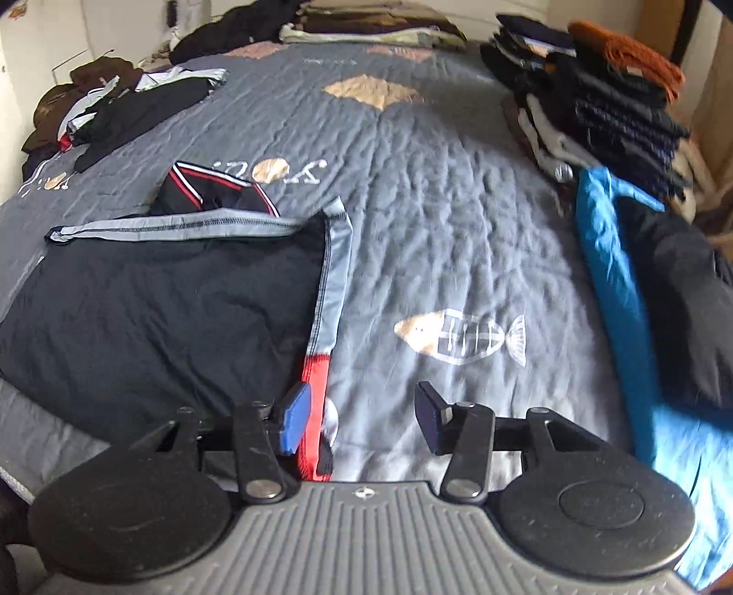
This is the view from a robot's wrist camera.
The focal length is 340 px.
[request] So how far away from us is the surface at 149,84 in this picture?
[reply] about 0.619 metres
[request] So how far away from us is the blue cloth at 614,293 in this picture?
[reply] about 0.318 metres
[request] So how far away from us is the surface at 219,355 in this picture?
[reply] about 0.282 metres
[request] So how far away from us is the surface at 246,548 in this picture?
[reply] about 0.041 metres
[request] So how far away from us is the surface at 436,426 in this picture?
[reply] about 0.100 metres
